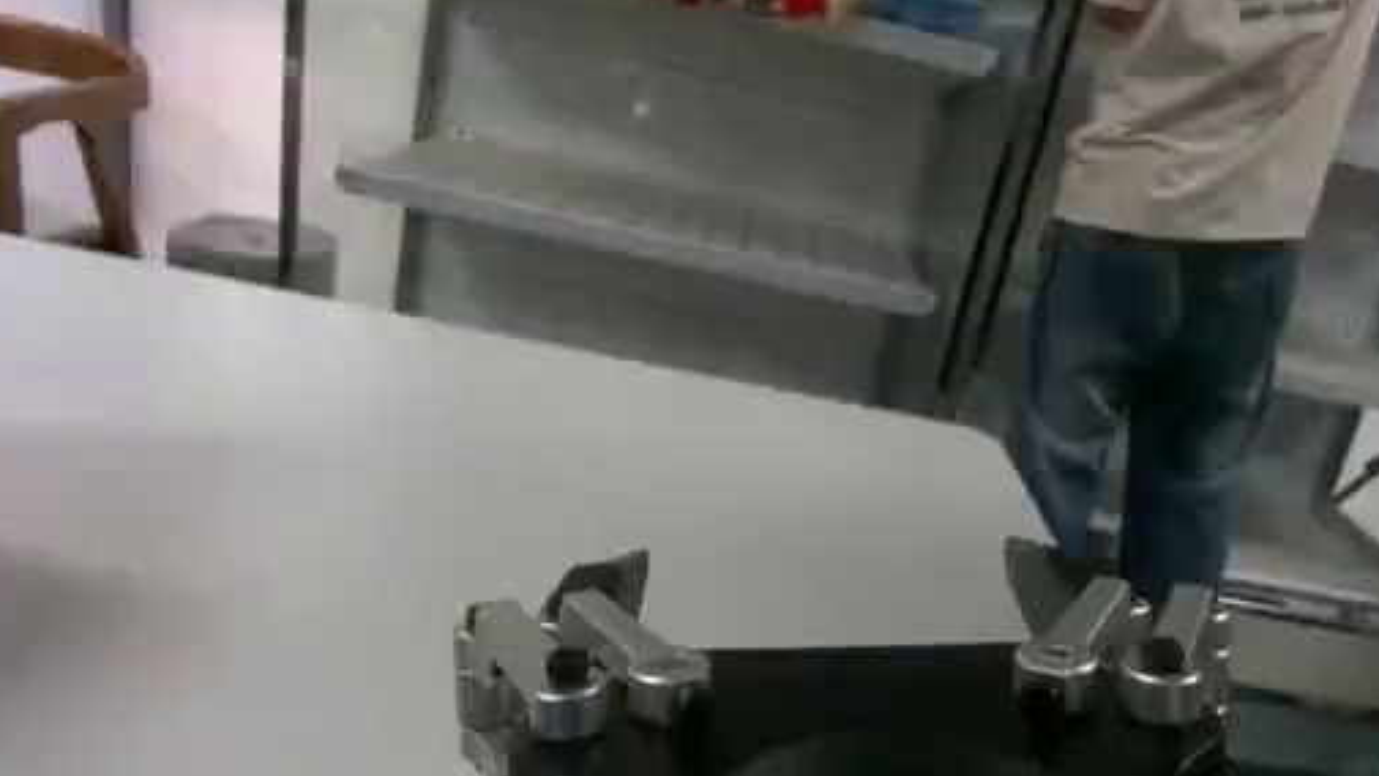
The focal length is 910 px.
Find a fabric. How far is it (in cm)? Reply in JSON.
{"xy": [1159, 312], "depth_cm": 117.9}
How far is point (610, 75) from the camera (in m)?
1.61
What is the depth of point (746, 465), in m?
0.56
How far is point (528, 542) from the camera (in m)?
0.43
